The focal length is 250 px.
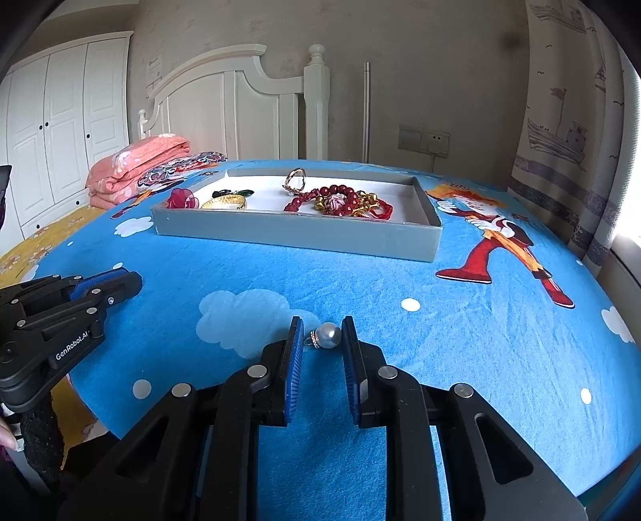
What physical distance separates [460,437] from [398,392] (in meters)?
0.024

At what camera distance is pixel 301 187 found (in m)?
0.334

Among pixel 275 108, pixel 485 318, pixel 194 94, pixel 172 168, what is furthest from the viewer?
pixel 194 94

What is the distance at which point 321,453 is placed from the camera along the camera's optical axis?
0.078 meters

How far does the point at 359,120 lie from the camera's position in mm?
776

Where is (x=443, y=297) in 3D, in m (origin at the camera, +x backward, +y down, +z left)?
(-0.158, 0.023, -0.085)

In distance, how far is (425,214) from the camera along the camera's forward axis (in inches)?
9.29

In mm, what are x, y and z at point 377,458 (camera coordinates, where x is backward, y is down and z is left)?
(-76, 78, -22)

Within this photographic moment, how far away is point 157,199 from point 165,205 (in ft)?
0.610

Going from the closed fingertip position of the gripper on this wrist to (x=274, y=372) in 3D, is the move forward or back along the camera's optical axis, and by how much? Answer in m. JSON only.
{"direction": "back", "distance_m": 0.052}

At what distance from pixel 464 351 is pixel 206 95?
138.6 cm

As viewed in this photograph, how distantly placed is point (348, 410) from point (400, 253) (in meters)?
0.133

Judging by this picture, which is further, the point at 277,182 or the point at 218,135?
the point at 218,135

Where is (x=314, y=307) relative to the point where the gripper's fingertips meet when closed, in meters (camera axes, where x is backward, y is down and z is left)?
(-0.024, -0.010, 0.006)

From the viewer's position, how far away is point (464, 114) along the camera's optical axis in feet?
1.973

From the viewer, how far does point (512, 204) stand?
0.371m

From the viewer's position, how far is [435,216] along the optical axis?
0.655ft

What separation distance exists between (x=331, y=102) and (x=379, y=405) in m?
0.967

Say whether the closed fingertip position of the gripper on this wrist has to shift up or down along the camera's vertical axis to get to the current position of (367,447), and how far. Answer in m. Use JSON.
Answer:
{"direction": "down", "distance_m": 0.038}

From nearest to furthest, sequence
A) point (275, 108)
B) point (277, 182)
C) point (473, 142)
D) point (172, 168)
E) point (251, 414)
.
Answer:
1. point (251, 414)
2. point (277, 182)
3. point (473, 142)
4. point (172, 168)
5. point (275, 108)

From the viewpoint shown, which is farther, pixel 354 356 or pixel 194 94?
pixel 194 94

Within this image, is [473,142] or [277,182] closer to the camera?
[277,182]

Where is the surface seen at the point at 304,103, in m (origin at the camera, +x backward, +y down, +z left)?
(-0.797, -0.613, 0.069)

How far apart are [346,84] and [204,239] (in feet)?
2.702

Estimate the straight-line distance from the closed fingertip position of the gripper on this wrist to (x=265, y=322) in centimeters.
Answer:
3.7

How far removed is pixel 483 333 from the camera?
0.127 metres

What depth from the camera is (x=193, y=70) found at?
867mm
